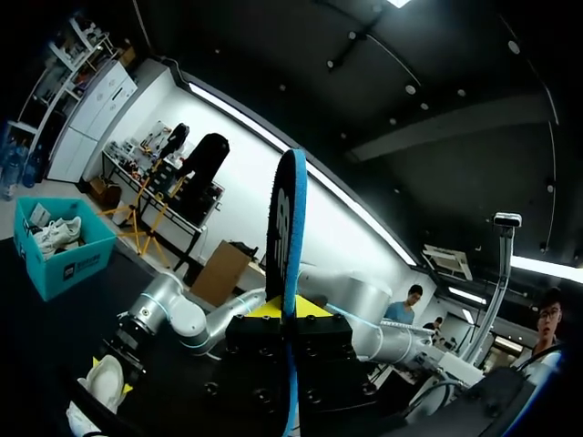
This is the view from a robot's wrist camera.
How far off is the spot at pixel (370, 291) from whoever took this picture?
32.2 cm
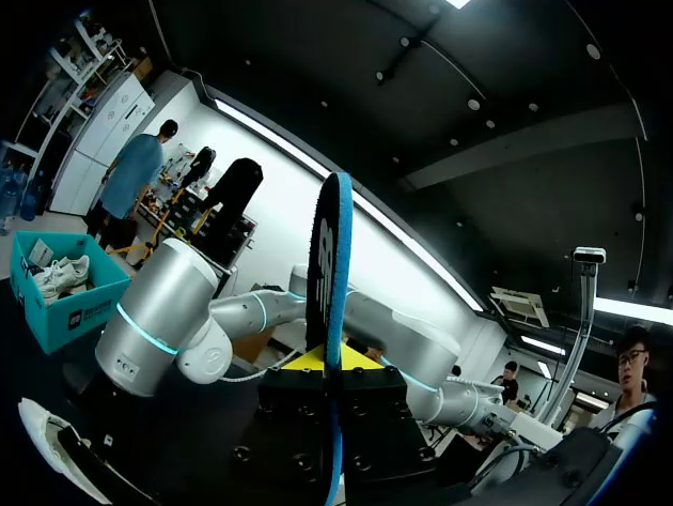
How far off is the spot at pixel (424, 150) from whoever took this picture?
252.3 cm
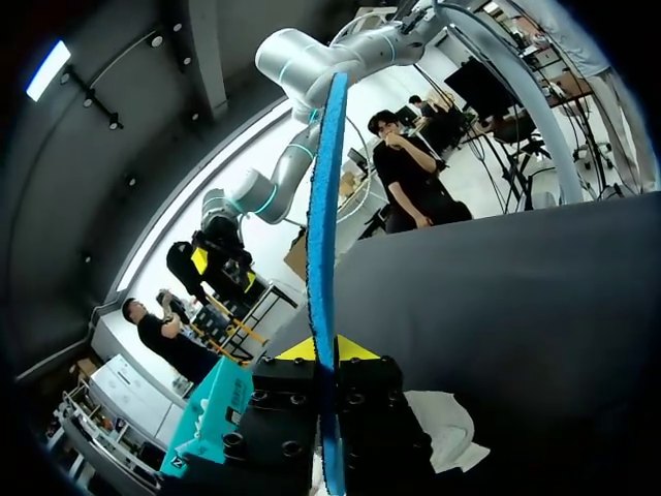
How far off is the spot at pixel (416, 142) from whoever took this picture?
134.4 cm
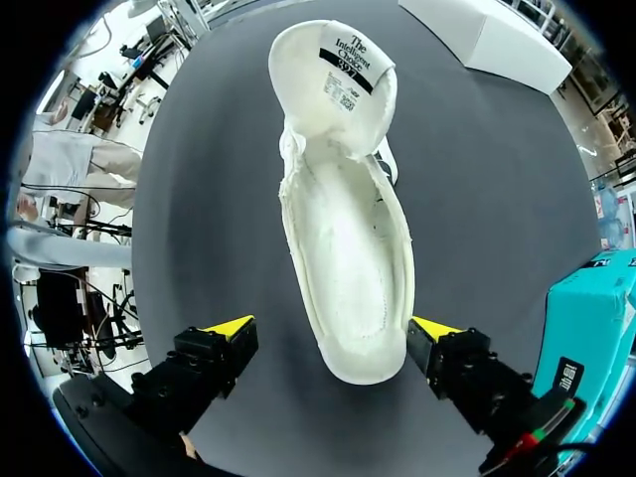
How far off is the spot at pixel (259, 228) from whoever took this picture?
22.6 cm
